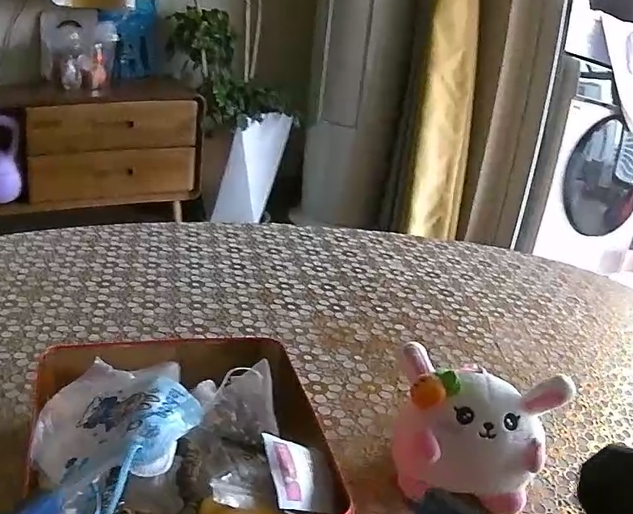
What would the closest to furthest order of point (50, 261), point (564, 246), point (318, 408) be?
point (318, 408)
point (50, 261)
point (564, 246)

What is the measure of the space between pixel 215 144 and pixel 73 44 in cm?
54.5

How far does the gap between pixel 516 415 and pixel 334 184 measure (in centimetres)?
167.4

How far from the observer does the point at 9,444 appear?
388 millimetres

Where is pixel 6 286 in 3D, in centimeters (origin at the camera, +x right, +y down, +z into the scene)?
(-33.4, 2.4, 59.8)

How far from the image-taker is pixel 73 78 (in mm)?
1654

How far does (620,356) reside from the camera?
2.154 feet

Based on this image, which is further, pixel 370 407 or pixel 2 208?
pixel 2 208

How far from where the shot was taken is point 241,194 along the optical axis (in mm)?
1954

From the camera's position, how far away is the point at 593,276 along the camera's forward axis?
0.867m

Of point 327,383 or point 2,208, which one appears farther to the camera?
point 2,208

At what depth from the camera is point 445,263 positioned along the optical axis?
0.809 m

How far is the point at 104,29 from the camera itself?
5.564 ft

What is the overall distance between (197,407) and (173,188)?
1541 mm

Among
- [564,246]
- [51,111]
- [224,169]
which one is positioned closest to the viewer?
[51,111]

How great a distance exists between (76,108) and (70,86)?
13.5 cm

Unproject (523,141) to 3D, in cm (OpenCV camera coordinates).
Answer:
(64.7, -37.3, 179.9)

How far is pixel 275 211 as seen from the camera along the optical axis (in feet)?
7.165

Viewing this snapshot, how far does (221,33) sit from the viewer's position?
5.968 feet

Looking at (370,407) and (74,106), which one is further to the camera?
(74,106)

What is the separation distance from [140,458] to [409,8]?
5.790ft

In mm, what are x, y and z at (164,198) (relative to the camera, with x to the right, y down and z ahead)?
(-462, -185, 1824)

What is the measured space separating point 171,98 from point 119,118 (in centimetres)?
16.6
